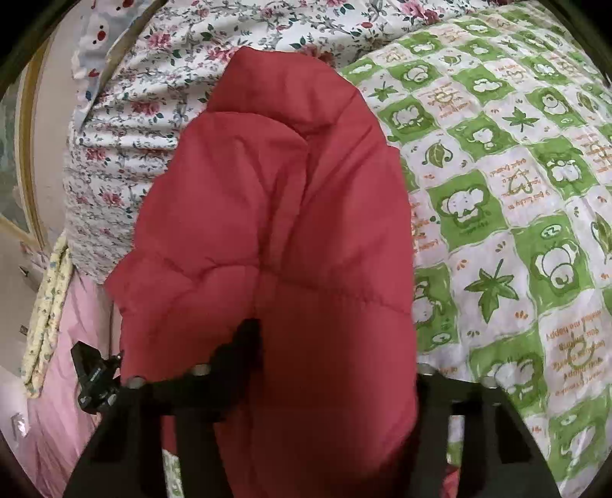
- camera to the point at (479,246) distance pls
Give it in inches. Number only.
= 3.9
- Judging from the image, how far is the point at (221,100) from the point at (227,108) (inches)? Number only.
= 0.4
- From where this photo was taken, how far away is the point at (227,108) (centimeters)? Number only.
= 12.3
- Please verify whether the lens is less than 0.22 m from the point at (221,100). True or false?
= True.
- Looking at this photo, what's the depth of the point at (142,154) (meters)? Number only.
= 0.280
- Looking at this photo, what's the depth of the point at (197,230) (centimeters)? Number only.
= 12.1
